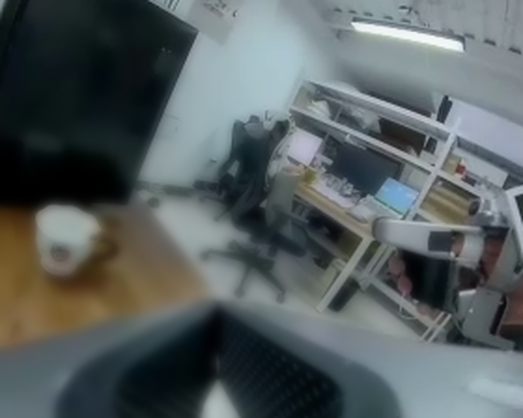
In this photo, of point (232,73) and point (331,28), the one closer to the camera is point (232,73).
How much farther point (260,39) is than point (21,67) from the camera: 233.2cm.
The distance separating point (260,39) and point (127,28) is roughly 266.7cm.
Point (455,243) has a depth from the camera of 24.8cm.
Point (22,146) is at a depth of 40.0cm.
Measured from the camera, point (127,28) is 42.1cm away.
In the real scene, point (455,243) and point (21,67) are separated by 63.4cm, point to point.
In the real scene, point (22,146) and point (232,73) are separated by 255.5cm, point to point.
